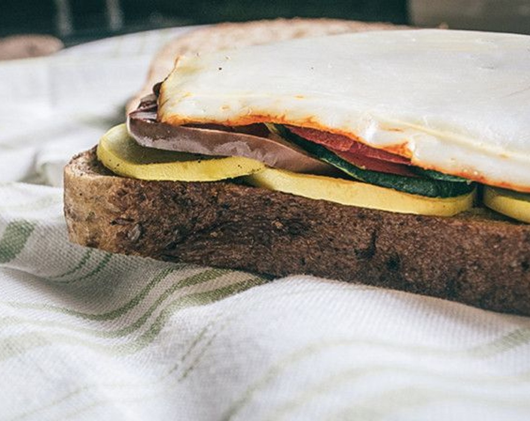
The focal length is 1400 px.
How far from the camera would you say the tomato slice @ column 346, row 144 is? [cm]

30.9

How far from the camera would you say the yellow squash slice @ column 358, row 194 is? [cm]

31.5

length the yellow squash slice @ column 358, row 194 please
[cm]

5.1

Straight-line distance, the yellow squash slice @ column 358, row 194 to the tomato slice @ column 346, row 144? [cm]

1.3

